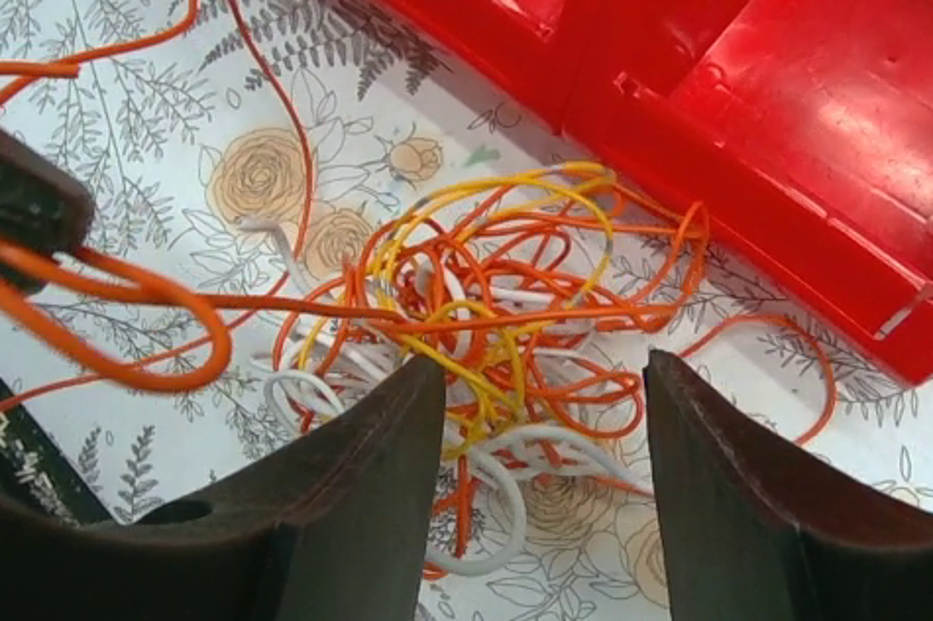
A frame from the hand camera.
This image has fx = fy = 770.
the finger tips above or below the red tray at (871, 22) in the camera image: below
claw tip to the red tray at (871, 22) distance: 17.6 cm
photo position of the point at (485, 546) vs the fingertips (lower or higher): lower
